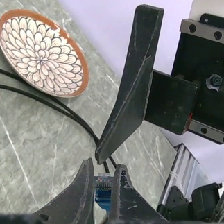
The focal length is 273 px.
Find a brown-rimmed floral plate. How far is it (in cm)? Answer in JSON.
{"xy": [42, 52], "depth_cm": 57.2}
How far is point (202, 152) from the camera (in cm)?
85.8
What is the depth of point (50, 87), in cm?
54.2
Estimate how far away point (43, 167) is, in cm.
45.9
